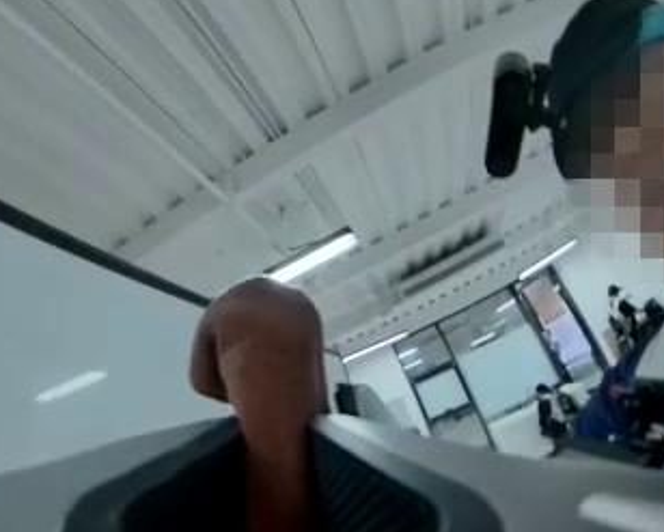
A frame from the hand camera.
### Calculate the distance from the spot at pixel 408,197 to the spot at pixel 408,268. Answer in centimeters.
123.1 centimeters

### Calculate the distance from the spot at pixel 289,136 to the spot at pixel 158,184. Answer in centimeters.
82.2 centimeters

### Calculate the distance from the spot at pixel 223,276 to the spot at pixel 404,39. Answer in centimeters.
207.1 centimeters

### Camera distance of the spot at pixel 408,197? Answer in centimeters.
273.8 centimeters

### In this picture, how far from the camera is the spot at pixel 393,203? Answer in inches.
107.4 inches

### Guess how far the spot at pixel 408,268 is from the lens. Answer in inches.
149.2 inches

